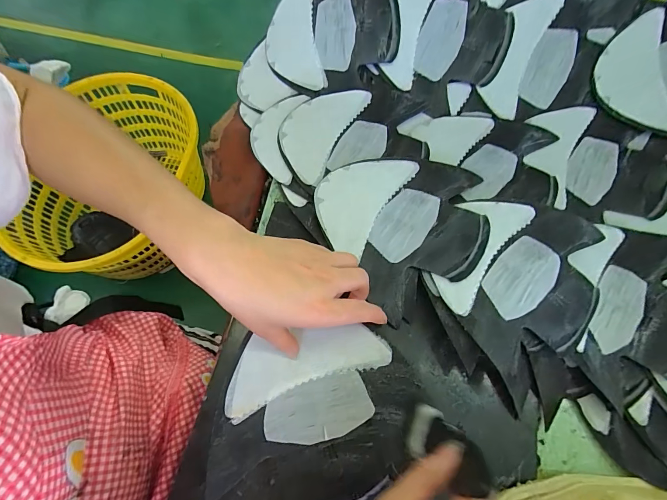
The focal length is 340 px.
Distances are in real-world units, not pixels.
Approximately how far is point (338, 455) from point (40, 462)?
20.2 centimetres

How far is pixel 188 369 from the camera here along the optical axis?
1.251ft

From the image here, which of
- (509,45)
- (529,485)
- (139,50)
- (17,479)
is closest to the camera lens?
(17,479)

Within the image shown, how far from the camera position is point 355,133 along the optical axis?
422 millimetres

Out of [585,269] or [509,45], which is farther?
[509,45]

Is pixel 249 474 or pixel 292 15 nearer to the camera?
pixel 249 474

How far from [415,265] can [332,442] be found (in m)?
0.175

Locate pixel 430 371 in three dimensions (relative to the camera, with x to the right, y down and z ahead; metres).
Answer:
(0.091, 0.114, 0.320)

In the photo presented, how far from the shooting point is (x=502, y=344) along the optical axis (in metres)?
0.296

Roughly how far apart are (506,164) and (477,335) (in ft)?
0.746

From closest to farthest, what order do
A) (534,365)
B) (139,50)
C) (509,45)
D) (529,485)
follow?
(529,485) < (534,365) < (509,45) < (139,50)

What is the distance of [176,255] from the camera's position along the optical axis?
23.0 centimetres

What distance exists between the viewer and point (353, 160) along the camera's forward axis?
401 mm

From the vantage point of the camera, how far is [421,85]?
0.442 metres

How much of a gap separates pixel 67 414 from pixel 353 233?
26.8cm

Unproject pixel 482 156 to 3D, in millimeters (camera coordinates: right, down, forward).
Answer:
(181, -114, 415)

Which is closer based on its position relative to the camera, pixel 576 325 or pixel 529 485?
pixel 529 485

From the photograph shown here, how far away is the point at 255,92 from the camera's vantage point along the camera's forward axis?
0.474m

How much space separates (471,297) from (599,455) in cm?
19.3

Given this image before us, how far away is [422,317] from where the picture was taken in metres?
0.337

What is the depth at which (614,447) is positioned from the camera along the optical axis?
322 mm

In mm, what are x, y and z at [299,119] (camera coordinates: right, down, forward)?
(-43, -164, 433)

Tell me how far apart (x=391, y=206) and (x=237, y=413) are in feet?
0.820
